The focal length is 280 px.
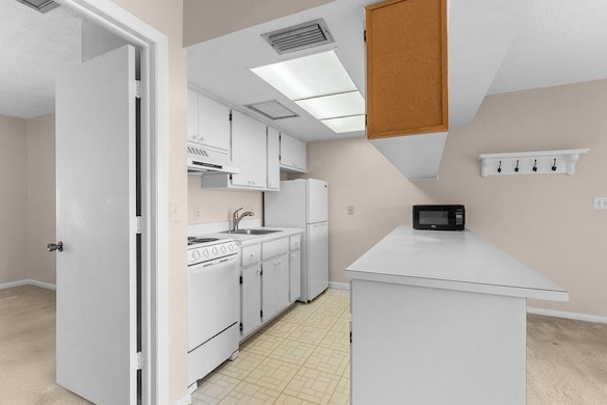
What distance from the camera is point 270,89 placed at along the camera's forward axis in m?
2.43

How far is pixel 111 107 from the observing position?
1.63 meters

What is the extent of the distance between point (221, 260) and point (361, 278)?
1.32 metres

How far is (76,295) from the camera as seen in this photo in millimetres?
1752

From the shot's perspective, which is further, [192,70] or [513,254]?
[513,254]

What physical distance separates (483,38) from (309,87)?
1481mm

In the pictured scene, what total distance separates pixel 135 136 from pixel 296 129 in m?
2.27

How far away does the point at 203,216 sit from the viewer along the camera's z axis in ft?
9.56

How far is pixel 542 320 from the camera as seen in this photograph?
2787 mm

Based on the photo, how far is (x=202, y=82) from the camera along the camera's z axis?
2315 millimetres

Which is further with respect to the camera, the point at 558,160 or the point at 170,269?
the point at 558,160

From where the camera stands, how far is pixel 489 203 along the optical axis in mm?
3133

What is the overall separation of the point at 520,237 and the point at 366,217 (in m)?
1.75

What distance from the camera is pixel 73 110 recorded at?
1799mm

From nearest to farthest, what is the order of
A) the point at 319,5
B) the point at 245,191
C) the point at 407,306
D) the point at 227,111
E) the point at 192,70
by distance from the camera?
the point at 407,306 → the point at 319,5 → the point at 192,70 → the point at 227,111 → the point at 245,191

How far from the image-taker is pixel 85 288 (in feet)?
5.61

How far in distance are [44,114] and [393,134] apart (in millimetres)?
5096

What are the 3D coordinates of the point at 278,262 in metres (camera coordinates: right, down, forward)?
(-0.25, 0.62, 2.90)

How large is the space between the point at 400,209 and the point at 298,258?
1.49 metres

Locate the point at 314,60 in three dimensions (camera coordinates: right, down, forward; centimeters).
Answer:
(9, -104, 211)

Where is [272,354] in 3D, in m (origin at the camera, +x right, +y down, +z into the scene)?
(-0.24, 1.23, 2.27)

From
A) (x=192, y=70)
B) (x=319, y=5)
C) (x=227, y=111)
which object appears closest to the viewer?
(x=319, y=5)

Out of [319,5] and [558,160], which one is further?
[558,160]
